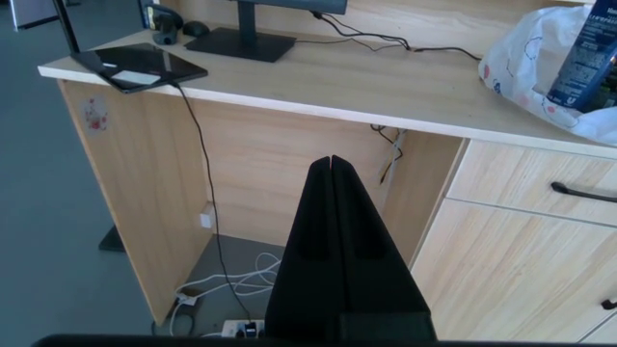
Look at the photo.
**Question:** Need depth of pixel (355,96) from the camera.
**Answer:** 0.579 metres

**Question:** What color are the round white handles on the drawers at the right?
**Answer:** The drawer handles aren't round and white; they are black bars.

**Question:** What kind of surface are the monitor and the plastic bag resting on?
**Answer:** A light wooden desktop

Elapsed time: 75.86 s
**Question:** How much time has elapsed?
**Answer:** The elapsed time is 75.86 s.

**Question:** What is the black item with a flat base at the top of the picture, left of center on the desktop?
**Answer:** It is a monitor on a stand.

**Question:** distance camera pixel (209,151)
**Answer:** 1.203 metres

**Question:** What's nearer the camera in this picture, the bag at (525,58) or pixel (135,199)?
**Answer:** The bag at (525,58)

